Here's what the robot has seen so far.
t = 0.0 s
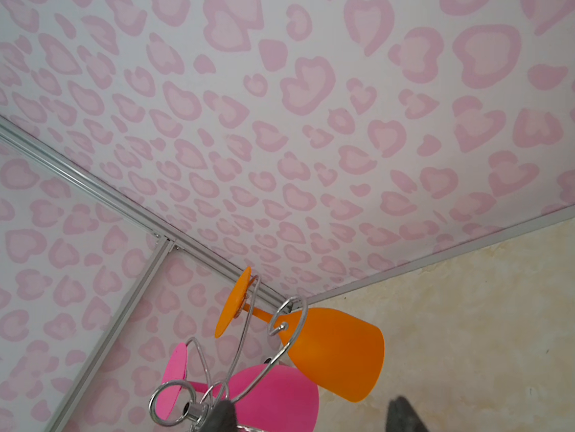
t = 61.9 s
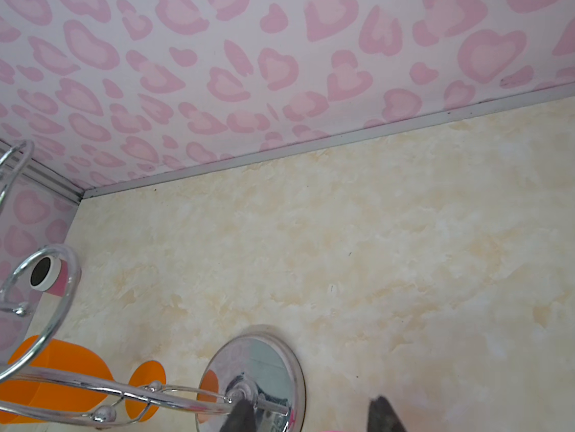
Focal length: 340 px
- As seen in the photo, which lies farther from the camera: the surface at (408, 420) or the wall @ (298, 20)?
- the wall @ (298, 20)
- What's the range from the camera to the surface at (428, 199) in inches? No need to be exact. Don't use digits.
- seventeen inches
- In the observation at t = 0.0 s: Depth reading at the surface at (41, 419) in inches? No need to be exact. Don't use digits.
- twenty-eight inches
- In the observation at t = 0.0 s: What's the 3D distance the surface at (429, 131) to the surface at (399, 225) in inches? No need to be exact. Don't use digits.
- eight inches
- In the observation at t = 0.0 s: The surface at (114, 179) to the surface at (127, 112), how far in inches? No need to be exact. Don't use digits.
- nine inches
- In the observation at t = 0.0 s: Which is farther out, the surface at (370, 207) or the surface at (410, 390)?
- the surface at (370, 207)
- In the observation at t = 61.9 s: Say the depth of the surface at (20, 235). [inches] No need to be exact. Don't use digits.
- thirty-one inches
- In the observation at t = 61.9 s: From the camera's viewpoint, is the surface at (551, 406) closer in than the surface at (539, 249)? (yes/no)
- yes
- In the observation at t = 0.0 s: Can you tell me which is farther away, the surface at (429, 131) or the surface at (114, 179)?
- the surface at (114, 179)
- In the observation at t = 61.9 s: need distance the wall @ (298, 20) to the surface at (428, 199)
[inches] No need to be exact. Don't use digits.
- ten inches
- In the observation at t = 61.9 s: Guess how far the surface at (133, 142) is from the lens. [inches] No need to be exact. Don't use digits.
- twenty-seven inches
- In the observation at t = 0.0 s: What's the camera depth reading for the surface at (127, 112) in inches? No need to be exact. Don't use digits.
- twenty-seven inches
